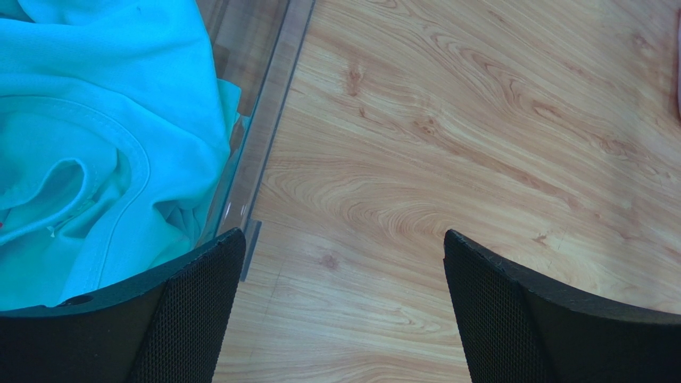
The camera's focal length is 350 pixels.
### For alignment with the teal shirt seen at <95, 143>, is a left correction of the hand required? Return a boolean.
true

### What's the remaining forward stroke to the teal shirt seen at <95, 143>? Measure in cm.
7.2

